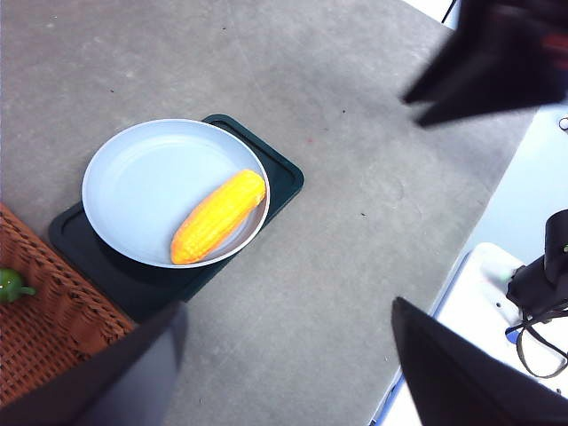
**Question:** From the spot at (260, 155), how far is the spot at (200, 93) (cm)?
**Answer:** About 13.9 centimeters

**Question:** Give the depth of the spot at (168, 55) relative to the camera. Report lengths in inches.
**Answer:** About 24.4 inches

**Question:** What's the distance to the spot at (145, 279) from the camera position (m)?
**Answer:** About 0.420 meters

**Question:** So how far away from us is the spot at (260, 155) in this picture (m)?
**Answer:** About 0.546 meters

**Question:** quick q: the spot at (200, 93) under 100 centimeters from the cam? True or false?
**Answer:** True

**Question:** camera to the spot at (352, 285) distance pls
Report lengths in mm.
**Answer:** About 471 millimeters

